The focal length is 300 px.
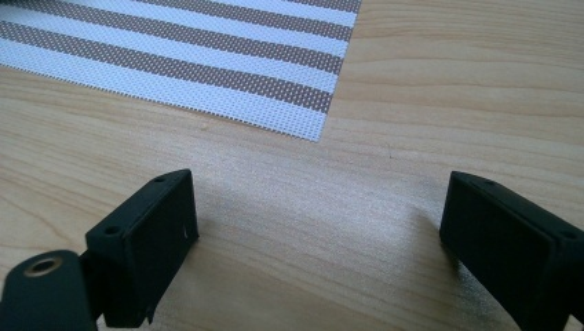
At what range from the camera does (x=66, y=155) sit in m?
0.115

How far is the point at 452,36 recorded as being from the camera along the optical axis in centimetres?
14.8

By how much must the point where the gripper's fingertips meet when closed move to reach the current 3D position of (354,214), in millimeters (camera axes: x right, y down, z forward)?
(13, 10, -9)

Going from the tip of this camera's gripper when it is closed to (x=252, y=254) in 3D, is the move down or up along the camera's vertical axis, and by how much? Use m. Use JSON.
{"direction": "down", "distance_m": 0.022}

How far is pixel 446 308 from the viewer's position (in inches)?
3.53

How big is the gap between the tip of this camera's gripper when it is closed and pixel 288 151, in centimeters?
1.6

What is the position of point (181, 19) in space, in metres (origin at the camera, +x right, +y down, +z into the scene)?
(-0.057, -0.075, 0.153)

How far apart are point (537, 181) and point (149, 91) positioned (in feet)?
0.523

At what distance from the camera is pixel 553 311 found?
0.059 m

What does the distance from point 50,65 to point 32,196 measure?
0.224 feet

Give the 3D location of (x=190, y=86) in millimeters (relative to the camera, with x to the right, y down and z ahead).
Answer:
(-44, -35, 131)

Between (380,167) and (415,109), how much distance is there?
33 millimetres

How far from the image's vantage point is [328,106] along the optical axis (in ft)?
0.413

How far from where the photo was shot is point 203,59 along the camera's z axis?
13.9 cm

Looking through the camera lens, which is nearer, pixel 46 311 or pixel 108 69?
pixel 46 311

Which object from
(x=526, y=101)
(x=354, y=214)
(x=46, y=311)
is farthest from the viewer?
(x=526, y=101)

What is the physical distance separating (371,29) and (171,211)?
0.131 metres

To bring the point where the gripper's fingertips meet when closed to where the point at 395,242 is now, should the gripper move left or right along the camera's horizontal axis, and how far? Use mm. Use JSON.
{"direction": "right", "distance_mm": 26}

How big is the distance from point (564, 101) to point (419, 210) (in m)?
0.088

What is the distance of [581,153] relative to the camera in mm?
116

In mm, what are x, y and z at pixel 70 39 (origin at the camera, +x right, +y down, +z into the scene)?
(-109, -62, 147)

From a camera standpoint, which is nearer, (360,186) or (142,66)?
(360,186)

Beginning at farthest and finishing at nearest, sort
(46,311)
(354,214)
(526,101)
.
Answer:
1. (526,101)
2. (354,214)
3. (46,311)

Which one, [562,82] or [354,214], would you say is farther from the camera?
[562,82]

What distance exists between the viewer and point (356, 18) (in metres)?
0.154

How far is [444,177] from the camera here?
11.1 centimetres

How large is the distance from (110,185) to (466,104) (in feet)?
0.479
